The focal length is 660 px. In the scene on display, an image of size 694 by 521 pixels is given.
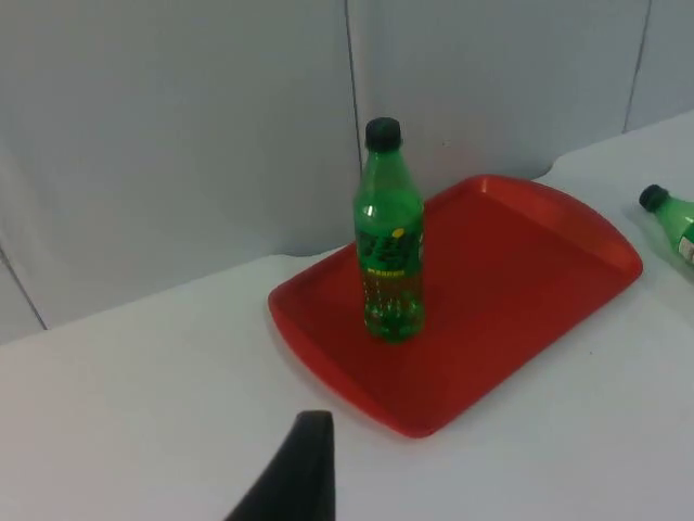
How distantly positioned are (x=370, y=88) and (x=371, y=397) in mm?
339

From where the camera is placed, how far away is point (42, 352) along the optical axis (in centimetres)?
72.9

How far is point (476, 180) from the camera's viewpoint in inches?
34.16

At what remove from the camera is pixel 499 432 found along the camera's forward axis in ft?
1.981

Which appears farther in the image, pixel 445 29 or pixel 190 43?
pixel 445 29

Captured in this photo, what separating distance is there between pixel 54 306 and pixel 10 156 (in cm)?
18.6

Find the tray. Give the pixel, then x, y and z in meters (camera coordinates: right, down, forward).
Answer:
(521, 272), at (0.192, 0.001, 0.755)

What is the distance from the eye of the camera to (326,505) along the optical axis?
78mm

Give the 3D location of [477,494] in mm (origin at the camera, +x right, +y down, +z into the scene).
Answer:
(106, 186, 561)

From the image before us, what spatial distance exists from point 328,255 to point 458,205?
0.189m

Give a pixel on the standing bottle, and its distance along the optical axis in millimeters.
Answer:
(389,262), 607 millimeters

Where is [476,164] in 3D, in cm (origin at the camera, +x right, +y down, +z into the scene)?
(16.4, -14.1, 87.1)

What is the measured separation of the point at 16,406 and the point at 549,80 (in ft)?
2.328

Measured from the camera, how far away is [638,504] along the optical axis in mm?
542

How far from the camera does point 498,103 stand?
2.697 ft

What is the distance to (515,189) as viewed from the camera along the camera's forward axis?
2.756 feet

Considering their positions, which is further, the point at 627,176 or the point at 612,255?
the point at 627,176

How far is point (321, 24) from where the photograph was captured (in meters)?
0.668

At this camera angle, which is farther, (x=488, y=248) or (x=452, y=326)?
(x=488, y=248)
